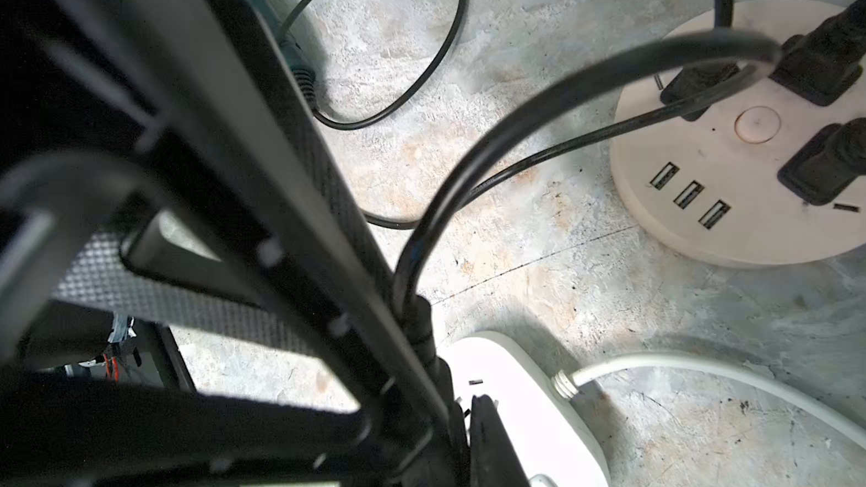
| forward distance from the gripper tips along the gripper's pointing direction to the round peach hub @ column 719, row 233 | 7.2 cm |
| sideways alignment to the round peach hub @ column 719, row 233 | right by 12.0 cm |
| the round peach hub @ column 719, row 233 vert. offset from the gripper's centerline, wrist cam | up by 0.9 cm |
